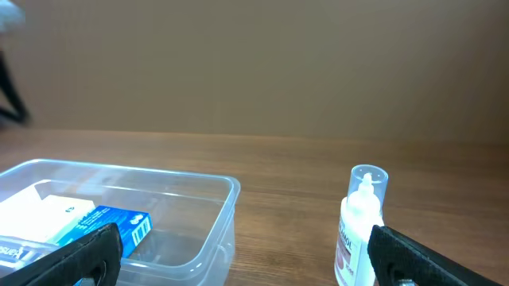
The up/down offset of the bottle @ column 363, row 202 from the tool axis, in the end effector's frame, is 69mm down.
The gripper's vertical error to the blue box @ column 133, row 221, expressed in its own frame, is 157mm down.
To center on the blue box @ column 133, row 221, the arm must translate left.
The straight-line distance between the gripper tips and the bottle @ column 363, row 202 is 162mm.
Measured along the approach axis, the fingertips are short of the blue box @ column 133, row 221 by 183mm.
